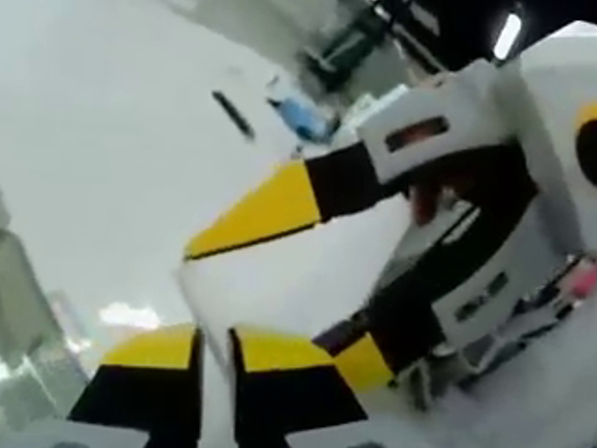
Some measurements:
Nearer to camera: the spot at <103, 34>, or the spot at <170, 239>?
A. the spot at <170, 239>
B. the spot at <103, 34>
A

Range to the spot at <178, 295>?
A. 15.4 centimeters
B. 67.9 centimeters
C. 32.3 centimeters
C

Quick sanity check: the spot at <467, 258> more than 6 centimeters out from the camera?
A. Yes
B. No
A

Find the depth of the spot at <83, 361>.
A. 13.4 centimeters
B. 21.3 centimeters
B

